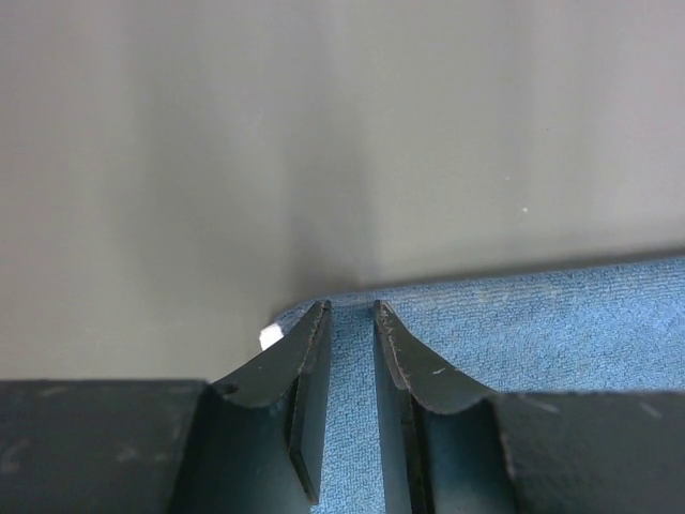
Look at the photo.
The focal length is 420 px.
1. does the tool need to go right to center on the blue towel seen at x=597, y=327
yes
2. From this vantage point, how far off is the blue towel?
17.6 centimetres
